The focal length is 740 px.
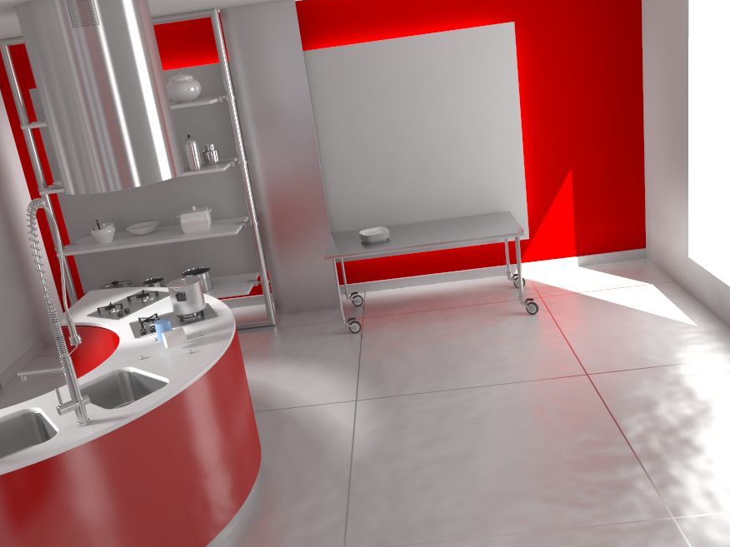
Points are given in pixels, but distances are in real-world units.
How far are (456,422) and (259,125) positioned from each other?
308 centimetres

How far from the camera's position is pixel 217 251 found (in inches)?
257

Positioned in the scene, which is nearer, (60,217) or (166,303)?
(166,303)

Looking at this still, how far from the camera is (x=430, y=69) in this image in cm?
602

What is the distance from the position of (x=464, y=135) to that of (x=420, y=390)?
7.81ft

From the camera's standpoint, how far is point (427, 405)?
4620mm

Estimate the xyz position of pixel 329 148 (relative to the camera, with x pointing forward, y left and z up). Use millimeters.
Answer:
(6233, 297, 1050)

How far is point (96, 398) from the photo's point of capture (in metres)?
3.49

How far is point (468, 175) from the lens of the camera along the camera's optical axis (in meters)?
6.27

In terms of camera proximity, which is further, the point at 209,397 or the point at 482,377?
the point at 482,377

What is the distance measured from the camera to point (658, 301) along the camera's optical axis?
18.8 ft

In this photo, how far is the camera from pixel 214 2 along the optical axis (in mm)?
5145

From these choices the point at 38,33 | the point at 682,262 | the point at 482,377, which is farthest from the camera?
the point at 682,262

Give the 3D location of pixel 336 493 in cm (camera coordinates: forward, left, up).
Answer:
(385, 15, -115)

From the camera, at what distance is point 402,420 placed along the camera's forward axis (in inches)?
177

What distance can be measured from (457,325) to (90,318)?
9.07 feet

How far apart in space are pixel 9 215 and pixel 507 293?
14.2 ft

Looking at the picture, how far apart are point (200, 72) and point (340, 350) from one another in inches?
100

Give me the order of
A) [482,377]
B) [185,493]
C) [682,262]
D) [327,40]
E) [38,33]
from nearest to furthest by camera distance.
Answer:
[185,493]
[38,33]
[482,377]
[682,262]
[327,40]

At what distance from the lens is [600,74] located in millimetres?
6284

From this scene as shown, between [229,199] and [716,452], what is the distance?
4.27 m

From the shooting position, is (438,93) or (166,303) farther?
(438,93)

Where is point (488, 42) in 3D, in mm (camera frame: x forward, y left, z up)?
(5945, -994, 1852)
